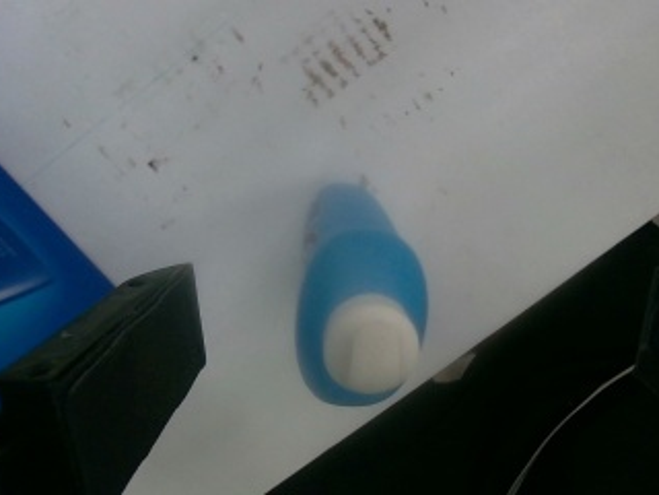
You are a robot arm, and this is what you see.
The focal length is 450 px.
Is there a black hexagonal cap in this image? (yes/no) No
Could you estimate how far the surface at (287,106) is from the camera? Along the camera's viewing axis, the surface at (287,106) is 309 millimeters out.
What's the z-distance of the surface at (489,149) from the camera? From where the picture was taken, the surface at (489,149) is about 319 millimeters away.
